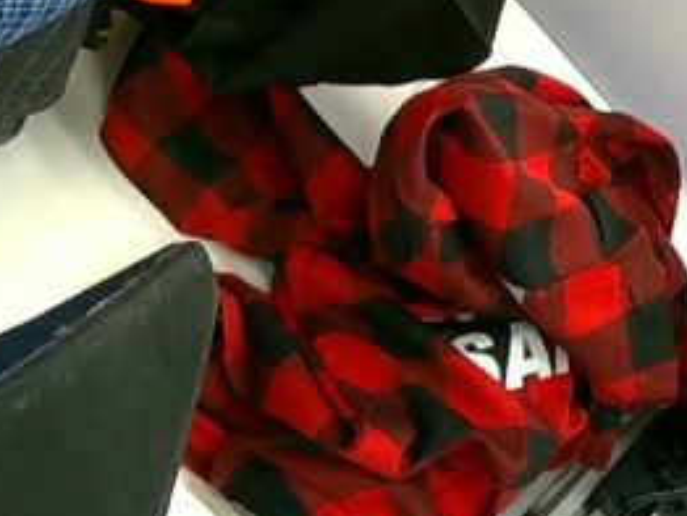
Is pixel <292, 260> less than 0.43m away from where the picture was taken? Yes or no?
No
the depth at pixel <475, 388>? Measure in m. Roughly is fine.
0.52m
